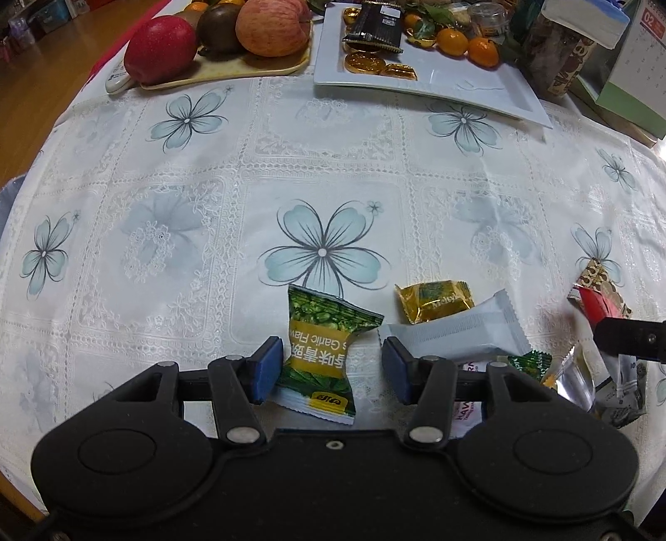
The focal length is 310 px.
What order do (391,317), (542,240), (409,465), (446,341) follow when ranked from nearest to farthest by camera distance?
(409,465) < (446,341) < (391,317) < (542,240)

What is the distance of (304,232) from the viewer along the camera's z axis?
0.20 metres

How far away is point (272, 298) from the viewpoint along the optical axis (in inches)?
7.35

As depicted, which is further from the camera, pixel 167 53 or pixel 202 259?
pixel 167 53

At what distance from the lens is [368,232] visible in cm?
20.6

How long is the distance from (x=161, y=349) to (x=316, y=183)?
0.16m

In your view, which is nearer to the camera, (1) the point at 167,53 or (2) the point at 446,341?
(2) the point at 446,341

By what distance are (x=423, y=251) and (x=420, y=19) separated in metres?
0.31

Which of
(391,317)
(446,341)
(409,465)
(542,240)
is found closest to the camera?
(409,465)

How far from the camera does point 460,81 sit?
276mm

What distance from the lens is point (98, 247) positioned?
19.0 cm

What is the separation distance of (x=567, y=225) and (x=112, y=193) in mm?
401

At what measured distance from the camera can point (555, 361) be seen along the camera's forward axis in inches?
7.09

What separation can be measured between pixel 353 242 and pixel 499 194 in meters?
0.13

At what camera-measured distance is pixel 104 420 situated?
53 millimetres

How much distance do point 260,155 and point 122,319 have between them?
6.25 inches

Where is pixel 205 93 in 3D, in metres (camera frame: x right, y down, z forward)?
(-0.128, -0.174, 0.248)

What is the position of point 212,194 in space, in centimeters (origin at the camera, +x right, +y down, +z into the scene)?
(-9.0, -5.7, 20.9)

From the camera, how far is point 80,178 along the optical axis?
212 mm

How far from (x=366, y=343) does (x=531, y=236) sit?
0.16 meters

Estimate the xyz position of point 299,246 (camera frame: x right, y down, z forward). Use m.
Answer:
(-0.024, -0.016, 0.199)

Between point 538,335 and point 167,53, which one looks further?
point 167,53

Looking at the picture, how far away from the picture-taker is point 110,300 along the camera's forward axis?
0.18 metres
